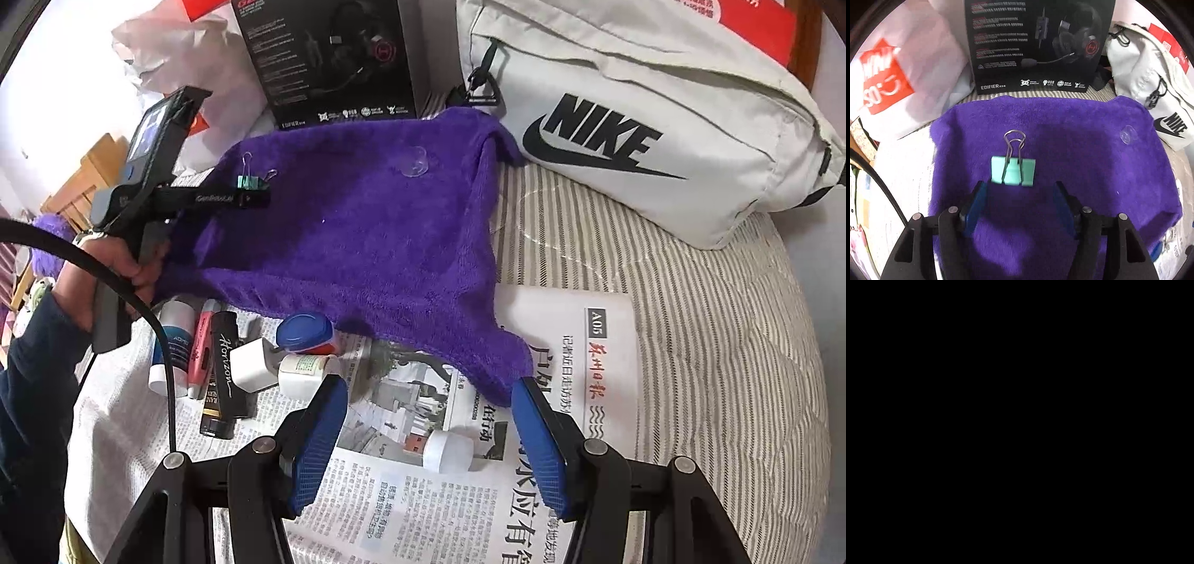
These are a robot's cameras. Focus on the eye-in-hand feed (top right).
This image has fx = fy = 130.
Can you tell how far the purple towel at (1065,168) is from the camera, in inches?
5.5 inches.
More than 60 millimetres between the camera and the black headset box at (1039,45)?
Yes.
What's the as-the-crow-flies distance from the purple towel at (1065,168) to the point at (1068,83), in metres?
0.155 metres.
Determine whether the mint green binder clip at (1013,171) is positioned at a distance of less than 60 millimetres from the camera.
No.
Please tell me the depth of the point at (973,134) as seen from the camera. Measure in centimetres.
14.4 centimetres.
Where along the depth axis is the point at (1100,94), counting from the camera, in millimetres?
230 millimetres.
